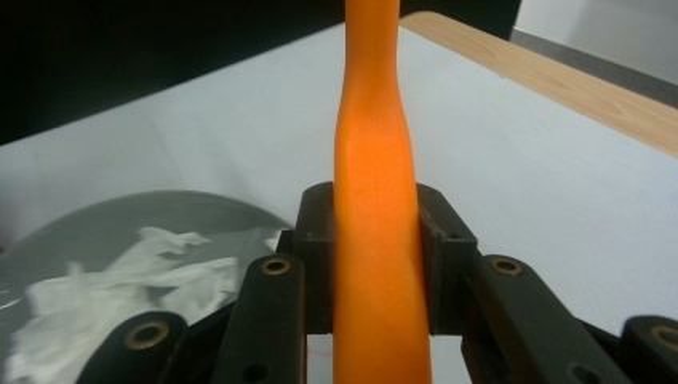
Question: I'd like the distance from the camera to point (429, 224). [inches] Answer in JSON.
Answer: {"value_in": 3.2}

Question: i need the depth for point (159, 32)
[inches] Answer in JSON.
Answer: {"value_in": 35.3}

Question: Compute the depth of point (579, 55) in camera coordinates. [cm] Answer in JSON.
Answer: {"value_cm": 147.6}

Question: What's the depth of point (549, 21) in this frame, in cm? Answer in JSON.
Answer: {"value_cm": 150.5}

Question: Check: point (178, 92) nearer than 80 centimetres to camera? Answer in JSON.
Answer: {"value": true}

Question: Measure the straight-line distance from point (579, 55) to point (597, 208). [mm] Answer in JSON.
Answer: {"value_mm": 1634}

